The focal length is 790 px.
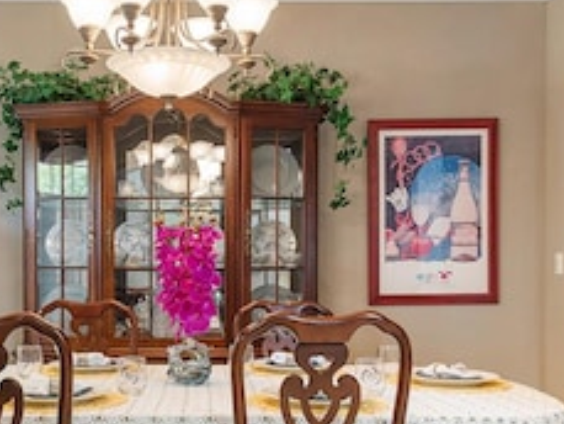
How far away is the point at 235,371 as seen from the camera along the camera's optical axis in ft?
5.66

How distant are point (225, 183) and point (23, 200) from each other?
106 centimetres

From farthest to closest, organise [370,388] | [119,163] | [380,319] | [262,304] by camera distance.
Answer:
1. [119,163]
2. [262,304]
3. [370,388]
4. [380,319]

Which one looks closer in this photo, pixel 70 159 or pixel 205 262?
pixel 205 262

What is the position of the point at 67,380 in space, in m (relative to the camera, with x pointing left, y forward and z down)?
(0.47, 1.67, 0.37)

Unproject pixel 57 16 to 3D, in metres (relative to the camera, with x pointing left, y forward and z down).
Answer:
(1.24, 4.31, -1.06)

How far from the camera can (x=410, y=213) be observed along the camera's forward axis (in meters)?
4.47

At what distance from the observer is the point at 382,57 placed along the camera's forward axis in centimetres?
452

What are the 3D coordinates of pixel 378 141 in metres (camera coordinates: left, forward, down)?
(-0.51, 4.46, -0.37)

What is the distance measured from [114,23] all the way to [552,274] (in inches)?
113

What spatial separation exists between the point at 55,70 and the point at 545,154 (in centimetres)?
273

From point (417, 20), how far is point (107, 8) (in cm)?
247

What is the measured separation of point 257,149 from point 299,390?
7.88ft

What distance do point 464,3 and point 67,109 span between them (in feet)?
7.40

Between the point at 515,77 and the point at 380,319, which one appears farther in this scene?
the point at 515,77

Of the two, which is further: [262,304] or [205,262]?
[262,304]

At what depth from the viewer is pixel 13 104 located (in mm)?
4030

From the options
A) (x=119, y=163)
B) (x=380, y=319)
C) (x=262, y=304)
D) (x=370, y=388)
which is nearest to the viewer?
(x=380, y=319)

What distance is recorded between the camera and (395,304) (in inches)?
175

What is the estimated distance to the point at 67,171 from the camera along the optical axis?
3.97 m

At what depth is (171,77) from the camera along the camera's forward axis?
2465mm

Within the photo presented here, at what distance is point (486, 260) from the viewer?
4.51 meters

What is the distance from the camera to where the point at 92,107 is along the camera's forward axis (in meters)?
3.93
